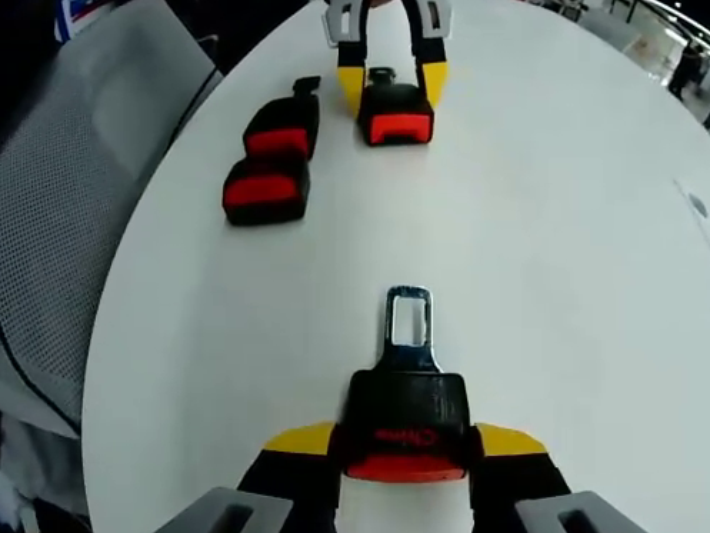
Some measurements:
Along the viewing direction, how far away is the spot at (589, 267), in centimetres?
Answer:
Roughly 16.0 centimetres.
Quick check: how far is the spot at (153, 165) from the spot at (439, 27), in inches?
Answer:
Roughly 12.2 inches.
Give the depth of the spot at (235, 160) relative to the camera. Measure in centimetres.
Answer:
Roughly 23.0 centimetres.
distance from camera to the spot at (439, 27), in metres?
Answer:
Roughly 0.184 metres.
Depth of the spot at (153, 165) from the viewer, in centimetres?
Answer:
Roughly 26.8 centimetres.
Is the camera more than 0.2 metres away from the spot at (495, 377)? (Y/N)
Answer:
N.
